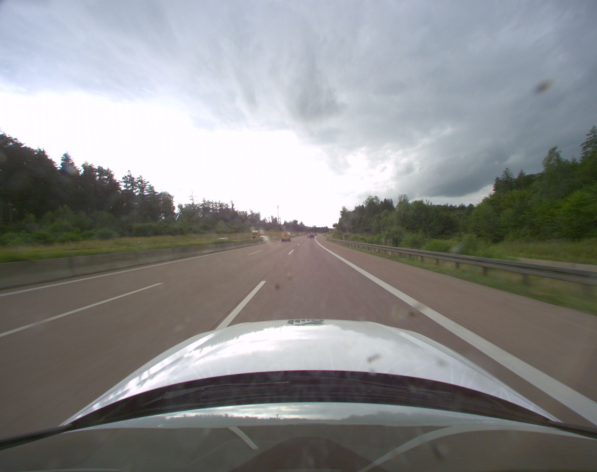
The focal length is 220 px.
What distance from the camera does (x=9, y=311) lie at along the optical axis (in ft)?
15.7

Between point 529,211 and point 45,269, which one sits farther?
point 529,211

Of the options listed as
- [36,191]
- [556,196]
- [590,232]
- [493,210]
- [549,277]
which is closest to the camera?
[549,277]

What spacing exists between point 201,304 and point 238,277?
343 cm

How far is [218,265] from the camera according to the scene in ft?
39.9

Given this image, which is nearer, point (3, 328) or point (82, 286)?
point (3, 328)

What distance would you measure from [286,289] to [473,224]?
5278 centimetres

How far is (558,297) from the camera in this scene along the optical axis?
484 cm

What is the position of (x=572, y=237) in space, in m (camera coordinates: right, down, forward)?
(32.85, 0.34, 27.22)

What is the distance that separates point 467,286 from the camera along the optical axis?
6.38m

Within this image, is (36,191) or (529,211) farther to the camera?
(36,191)

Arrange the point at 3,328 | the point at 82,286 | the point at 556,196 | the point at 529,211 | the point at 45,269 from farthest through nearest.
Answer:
the point at 556,196
the point at 529,211
the point at 45,269
the point at 82,286
the point at 3,328

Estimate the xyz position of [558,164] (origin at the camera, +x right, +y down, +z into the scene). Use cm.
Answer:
(4123, -1110, 3602)

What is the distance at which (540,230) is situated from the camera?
32.0 m

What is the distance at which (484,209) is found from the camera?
1524 inches

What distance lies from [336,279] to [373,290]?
1870 millimetres

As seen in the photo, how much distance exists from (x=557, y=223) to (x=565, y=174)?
13.1 meters

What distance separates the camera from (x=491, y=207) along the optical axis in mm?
38489

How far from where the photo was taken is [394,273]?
28.7 ft

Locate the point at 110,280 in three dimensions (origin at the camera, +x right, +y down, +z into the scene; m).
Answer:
(-7.12, 1.67, 8.28)

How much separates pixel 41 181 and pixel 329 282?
111 meters

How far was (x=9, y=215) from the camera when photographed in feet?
241

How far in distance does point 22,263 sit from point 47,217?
7945 centimetres
